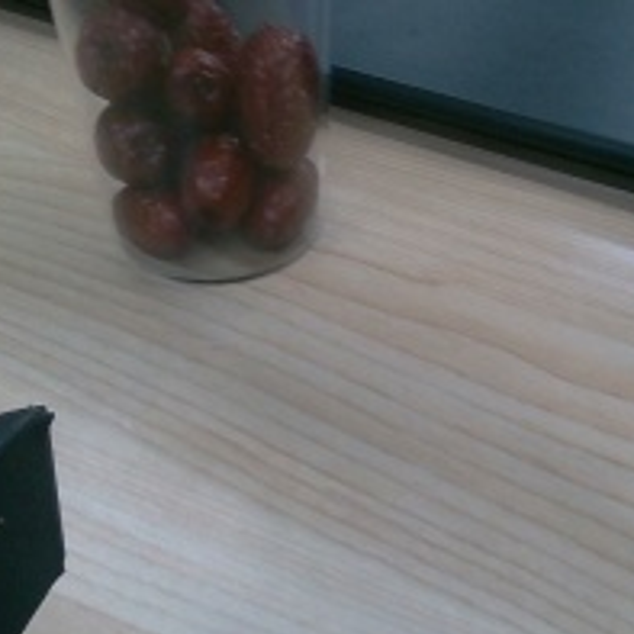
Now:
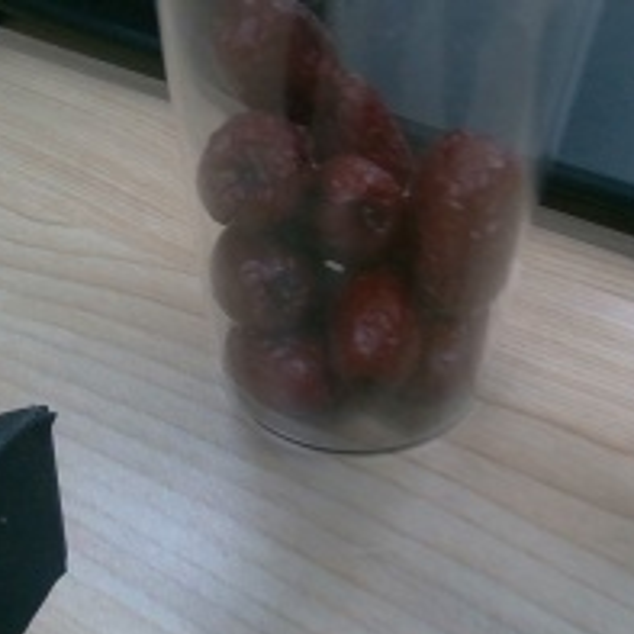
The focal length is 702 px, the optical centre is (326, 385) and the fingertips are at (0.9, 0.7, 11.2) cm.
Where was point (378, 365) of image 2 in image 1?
[213, 198]
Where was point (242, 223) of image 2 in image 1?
[109, 91]
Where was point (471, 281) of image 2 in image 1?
[280, 136]
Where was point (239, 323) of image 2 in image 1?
[120, 183]
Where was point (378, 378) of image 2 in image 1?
[214, 208]
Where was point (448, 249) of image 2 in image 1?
[260, 109]
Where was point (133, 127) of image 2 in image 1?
[54, 66]
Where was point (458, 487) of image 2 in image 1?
[290, 305]
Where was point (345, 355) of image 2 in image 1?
[191, 194]
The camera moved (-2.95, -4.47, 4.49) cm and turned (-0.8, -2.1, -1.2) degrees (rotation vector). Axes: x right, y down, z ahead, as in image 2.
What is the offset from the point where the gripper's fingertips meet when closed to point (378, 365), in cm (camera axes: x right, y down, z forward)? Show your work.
Match in image 1: (213, 198)
Lens distortion: small
Without the rotation = (213, 198) rotated by (0.8, 2.1, 1.2) degrees = (243, 186)
Disparity in y = 186 - 365 = -179 px
Pixels from centre = 186 - 385 = -199 px
Depth = (focal length * move down - pixels from centre * move ahead) / disparity = (702 * (-4.47) - (-199) * 4.49) / (-179) = (-3137.94 - (-893.51)) / (-179) = -2244.43 / (-179) = 12.5 cm
Right of the camera = (x - centre x) * depth / focal length = (378 - 326) * 12.5 / 702 = 0.9 cm
Down from the camera = (y - centre y) * depth / focal length = (365 - 385) * 12.5 / 702 = -0.4 cm
From the fingertips = (right, down, depth) - fingertips = (0.9, -0.4, 12.5) - (0.9, 0.7, 11.2) = (0.0, -1.1, 1.3) cm
Between the fingers? no
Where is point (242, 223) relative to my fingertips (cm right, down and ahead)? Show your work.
Match in image 1: (109, 91)
Lens distortion: small
Without the rotation = (109, 91) rotated by (0.8, 2.1, 1.2) degrees = (142, 78)
Disparity in y = 78 - 223 = -145 px
Pixels from centre = 78 - 385 = -307 px
Depth = (focal length * move down - pixels from centre * move ahead) / disparity = (702 * (-4.47) - (-307) * 4.49) / (-145) = (-3137.94 - (-1378.43)) / (-145) = -1759.51 / (-145) = 12.1 cm
Right of the camera = (x - centre x) * depth / focal length = (242 - 326) * 12.1 / 702 = -1.4 cm
Down from the camera = (y - centre y) * depth / focal length = (223 - 385) * 12.1 / 702 = -2.8 cm
From the fingertips = (right, down, depth) - fingertips = (-1.4, -2.8, 12.1) - (0.9, 0.7, 11.2) = (-2.3, -3.5, 0.9) cm
Between the fingers? no
